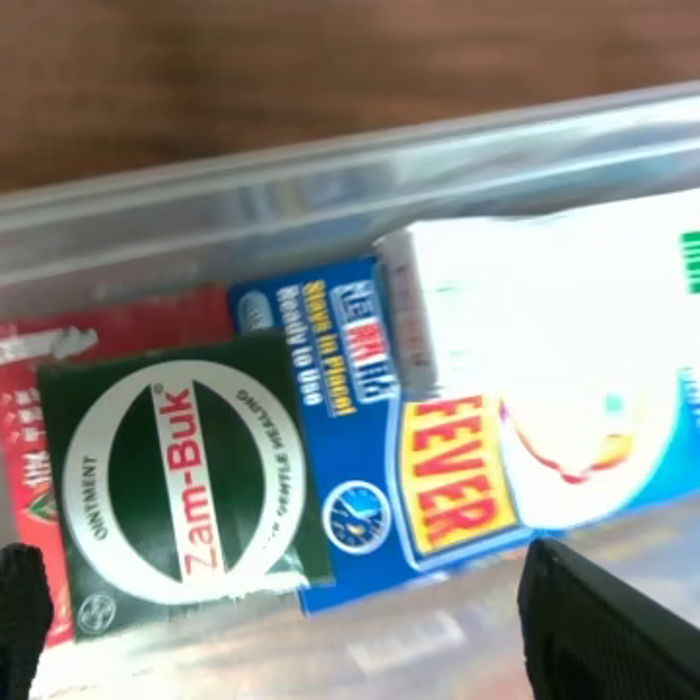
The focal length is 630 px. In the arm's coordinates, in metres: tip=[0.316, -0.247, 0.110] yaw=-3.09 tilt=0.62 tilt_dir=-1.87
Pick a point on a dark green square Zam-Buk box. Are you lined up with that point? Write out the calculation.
Dark green square Zam-Buk box: pixel (193, 533)
Spot straight below the gripper: (208, 520)
Gap right in the picture ~ -0.003 m
Gap up in the picture ~ -0.003 m
Picture right, in the arm's axes = (cos(yaw), sin(yaw)) = (cos(-3.09), sin(-3.09)) = (-0.999, -0.052)
Picture up, in the arm's axes = (-sin(yaw), cos(yaw)) = (0.052, -0.999)
Move = gap right * picture right + gap up * picture up = -0.003 * (-0.999, -0.052) + (-0.003) * (0.052, -0.999) = (0.003, 0.003) m
Target = tip + move = (0.316, -0.247) + (0.003, 0.003) = (0.319, -0.244) m
Length of the move = sqrt(0.003**2 + 0.003**2) = 0.004 m
Lined up (within 0.02 m)? 0.004 < 0.02, so yes
